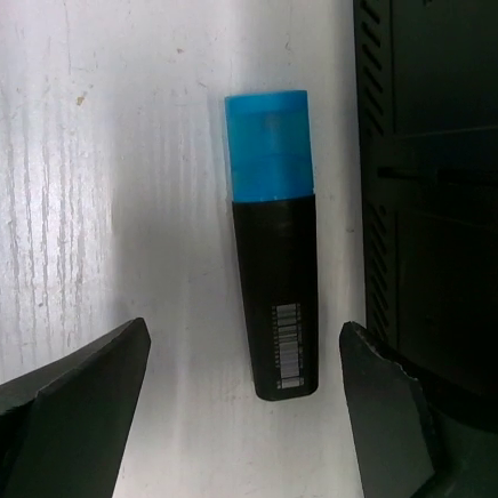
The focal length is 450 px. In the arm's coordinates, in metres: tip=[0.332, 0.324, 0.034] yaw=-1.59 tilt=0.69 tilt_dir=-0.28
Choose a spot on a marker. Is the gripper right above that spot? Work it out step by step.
Marker: at (273, 263)
Spot straight below the gripper: (236, 317)
Gap right in the image ≈ 0.011 m
Gap up in the image ≈ 0.022 m
Image right, in the arm's axes = (cos(yaw), sin(yaw)) = (cos(-1.59), sin(-1.59)) = (-0.019, -1.000)
Image up, in the arm's axes = (-sin(yaw), cos(yaw)) = (1.000, -0.019)
Move = gap right × image right + gap up × image up = 0.011 × (-0.019, -1.000) + 0.022 × (1.000, -0.019) = (0.022, -0.011) m
Target = tip + move = (0.332, 0.324) + (0.022, -0.011) = (0.354, 0.313) m
Length of the move = √(0.022² + (-0.011)²) = 0.025 m
Lined up (within 0.02 m)? 0.025 ≥ 0.02, so no
